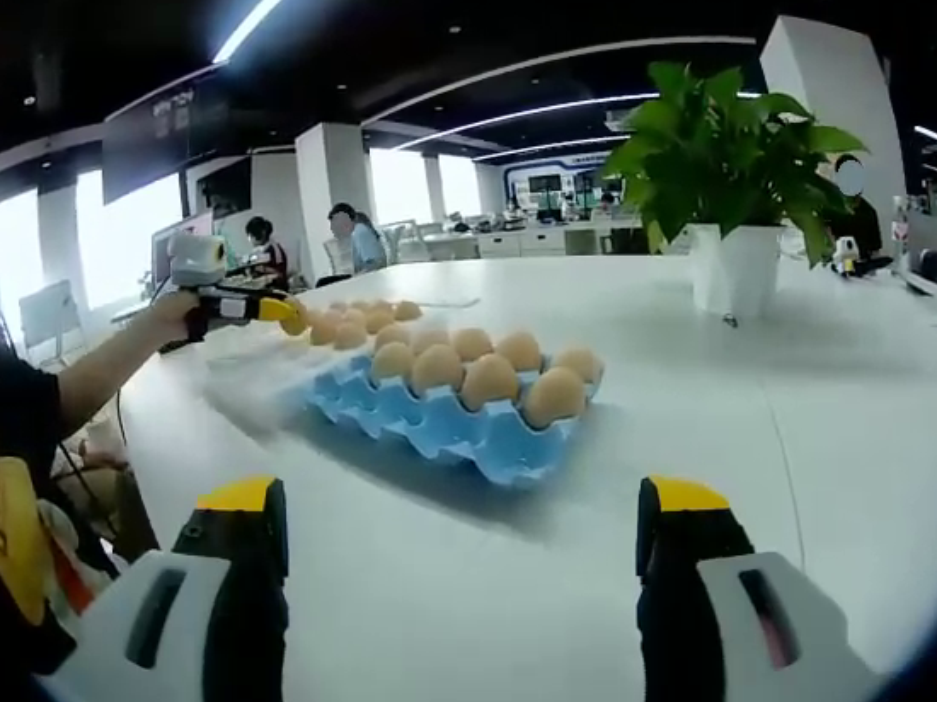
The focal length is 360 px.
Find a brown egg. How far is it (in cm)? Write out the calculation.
Position in the image: (488, 379)
Endpoints: (463, 387), (515, 372)
Size in the image = √((515 − 463)² + (387 − 372)²) = 54 px
Physical size ≈ 3.7 cm
Depth = focal length × physical size ÷ size in the image = 360 × 3.7 ÷ 54 = 24.7 cm
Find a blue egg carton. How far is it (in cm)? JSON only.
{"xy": [511, 452], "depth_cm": 20.5}
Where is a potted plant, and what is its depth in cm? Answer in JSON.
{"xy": [719, 162], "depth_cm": 31.7}
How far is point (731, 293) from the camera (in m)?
0.38
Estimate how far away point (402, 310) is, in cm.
47.5
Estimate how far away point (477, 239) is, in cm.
311.0
